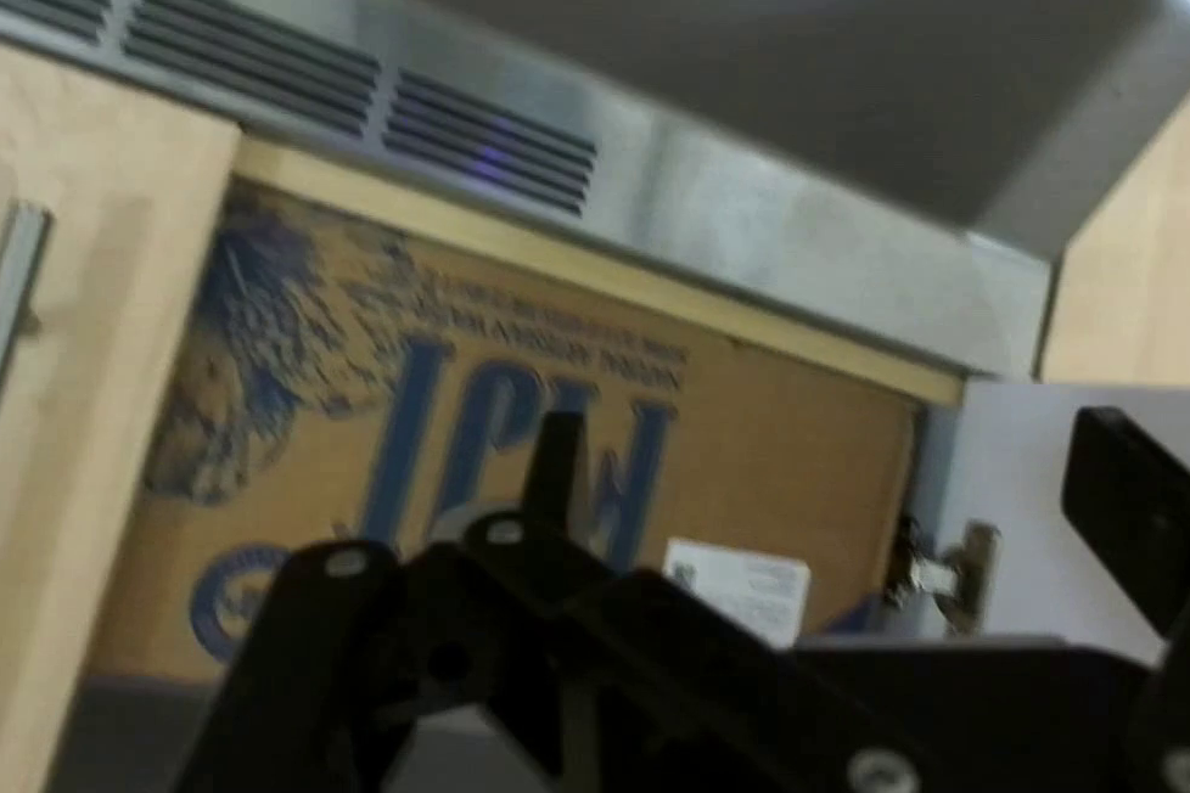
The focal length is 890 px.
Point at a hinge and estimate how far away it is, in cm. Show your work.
Pixel: (949, 575)
Edges: (890, 562), (990, 583)
Size in pixels = √((990 − 890)² + (583 − 562)²) = 102 px
Physical size ≈ 4.9 cm
Distance from the camera = focal length × physical size / size in pixels = 890 × 4.9 / 102 = 42.8 cm
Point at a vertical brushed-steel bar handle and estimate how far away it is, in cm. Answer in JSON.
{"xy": [13, 268], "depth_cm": 30.1}
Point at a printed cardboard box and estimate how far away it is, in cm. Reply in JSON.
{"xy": [382, 356], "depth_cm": 37.0}
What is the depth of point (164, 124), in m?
0.326
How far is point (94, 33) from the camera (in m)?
0.331
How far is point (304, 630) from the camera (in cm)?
9.6
